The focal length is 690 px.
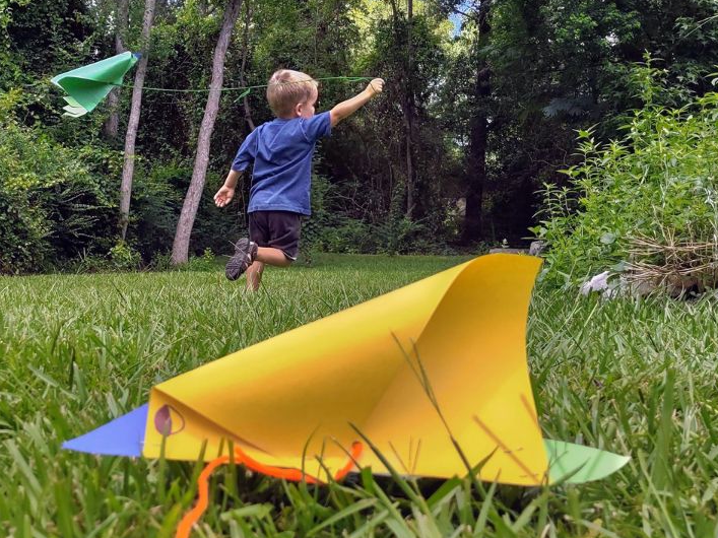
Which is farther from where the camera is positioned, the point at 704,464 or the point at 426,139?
the point at 426,139

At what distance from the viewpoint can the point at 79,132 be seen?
432 inches

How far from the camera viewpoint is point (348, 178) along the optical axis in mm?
17370

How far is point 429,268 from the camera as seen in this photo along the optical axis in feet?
34.9

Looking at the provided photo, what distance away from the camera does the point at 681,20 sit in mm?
12107

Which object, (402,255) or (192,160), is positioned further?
(402,255)

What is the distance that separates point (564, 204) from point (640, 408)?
167 inches

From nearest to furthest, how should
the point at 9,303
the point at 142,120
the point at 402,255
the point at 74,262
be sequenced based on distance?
the point at 9,303, the point at 74,262, the point at 142,120, the point at 402,255

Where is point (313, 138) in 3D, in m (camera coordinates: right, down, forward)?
(-0.29, -0.82, 4.31)

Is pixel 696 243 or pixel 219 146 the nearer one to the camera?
pixel 696 243

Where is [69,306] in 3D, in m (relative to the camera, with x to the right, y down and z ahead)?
(-1.21, 0.15, 2.83)

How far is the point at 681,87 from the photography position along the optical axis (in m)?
12.1

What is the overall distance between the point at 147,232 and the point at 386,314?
10552 mm

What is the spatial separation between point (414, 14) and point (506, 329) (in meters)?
19.9

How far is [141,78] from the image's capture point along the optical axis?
10305 mm

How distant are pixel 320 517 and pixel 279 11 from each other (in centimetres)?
1474

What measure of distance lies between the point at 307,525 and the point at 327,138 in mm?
15681

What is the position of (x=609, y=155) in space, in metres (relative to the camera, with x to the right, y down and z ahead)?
(1.54, -0.70, 4.30)

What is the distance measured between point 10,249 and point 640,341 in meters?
8.09

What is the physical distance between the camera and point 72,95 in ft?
14.5

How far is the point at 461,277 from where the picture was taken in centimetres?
92

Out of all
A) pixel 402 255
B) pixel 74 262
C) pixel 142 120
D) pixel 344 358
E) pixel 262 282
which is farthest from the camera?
pixel 402 255

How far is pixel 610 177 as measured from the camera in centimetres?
418
